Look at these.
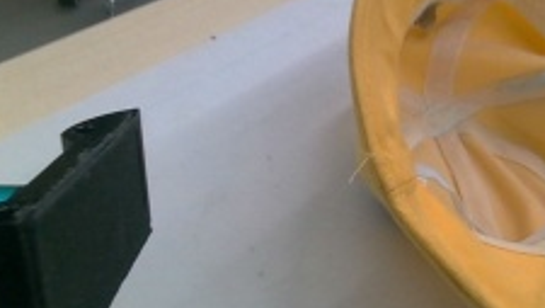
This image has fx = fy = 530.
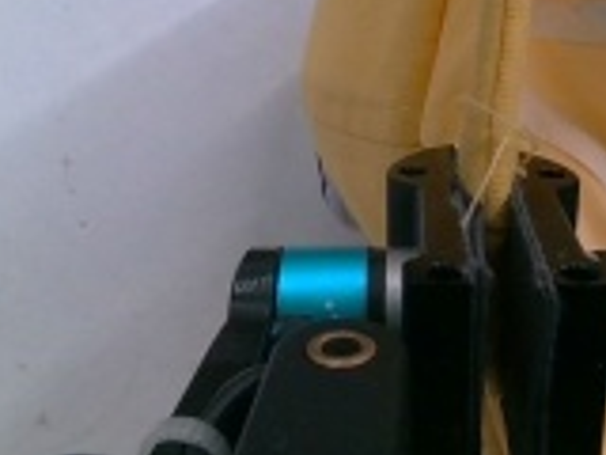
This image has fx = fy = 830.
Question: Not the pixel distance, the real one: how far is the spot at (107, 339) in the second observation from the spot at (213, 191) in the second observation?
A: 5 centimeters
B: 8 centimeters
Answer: A

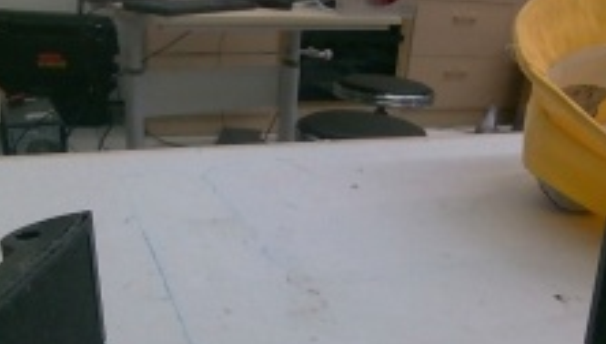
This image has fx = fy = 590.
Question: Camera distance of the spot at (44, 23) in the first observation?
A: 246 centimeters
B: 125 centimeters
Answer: B

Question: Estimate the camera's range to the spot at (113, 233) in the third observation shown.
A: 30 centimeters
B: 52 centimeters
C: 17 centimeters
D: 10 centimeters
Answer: A

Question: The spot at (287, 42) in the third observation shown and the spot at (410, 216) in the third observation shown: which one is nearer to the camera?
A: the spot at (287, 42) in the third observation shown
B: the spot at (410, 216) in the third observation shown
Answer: B

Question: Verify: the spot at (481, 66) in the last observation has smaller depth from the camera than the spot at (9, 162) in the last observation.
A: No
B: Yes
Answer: A

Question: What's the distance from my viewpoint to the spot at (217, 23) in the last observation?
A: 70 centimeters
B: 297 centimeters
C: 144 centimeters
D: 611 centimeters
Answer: C

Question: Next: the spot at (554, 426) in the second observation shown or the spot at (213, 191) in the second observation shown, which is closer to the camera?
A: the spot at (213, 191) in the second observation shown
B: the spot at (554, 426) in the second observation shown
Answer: B

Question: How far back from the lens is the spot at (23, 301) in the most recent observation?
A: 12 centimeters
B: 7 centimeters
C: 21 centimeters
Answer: B

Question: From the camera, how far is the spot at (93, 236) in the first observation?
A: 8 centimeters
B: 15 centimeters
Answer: A

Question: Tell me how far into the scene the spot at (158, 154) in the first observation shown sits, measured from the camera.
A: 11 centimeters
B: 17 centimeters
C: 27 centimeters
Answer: C

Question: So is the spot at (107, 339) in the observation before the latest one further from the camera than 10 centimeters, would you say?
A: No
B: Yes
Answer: B

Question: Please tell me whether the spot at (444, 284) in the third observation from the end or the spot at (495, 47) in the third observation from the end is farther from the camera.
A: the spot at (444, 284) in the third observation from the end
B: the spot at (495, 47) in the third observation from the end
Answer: B

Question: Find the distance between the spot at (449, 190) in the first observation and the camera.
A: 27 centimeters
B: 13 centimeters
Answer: A

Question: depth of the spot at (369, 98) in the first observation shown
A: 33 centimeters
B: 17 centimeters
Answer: B

